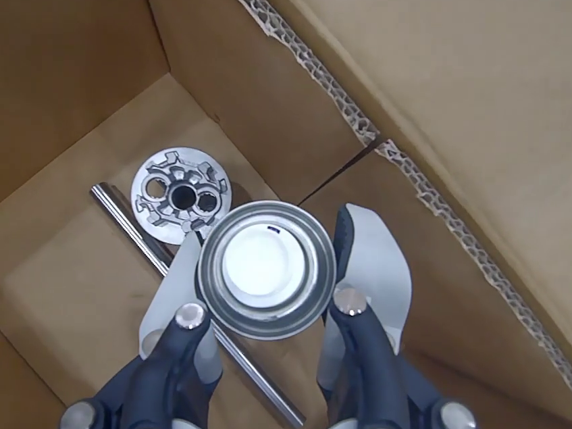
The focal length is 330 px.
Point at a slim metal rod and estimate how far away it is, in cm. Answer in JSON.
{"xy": [105, 196], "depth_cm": 22.9}
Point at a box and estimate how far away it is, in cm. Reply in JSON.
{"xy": [487, 60], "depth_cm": 8.4}
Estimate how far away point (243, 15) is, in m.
0.12
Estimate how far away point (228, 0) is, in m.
0.12
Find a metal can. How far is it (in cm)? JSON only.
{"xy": [267, 263], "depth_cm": 9.1}
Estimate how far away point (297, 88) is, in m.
0.12
